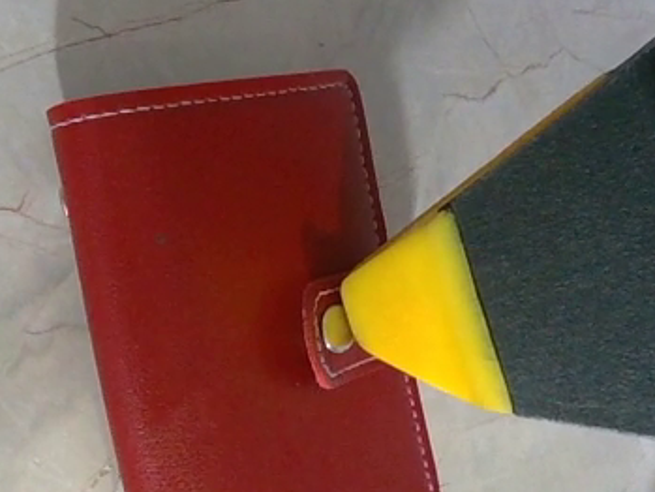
Given the card holder @ (222, 320) and the spot at pixel (213, 2), return the one farther from the camera.
Answer: spot at pixel (213, 2)
How far is the card holder @ (222, 320) located from the spot at pixel (462, 196)? I need it in cm. Digits only.
Answer: 4.9
Depth reading at the spot at pixel (462, 196)? I need it in cm. Digits only.
Answer: 11.8
Give me the range from the camera to the spot at pixel (365, 138). I need it in cm. Digits only.
Answer: 16.6
Could you check which is nearer to the camera, the spot at pixel (94, 66) or the spot at pixel (291, 23)?
Answer: spot at pixel (94, 66)
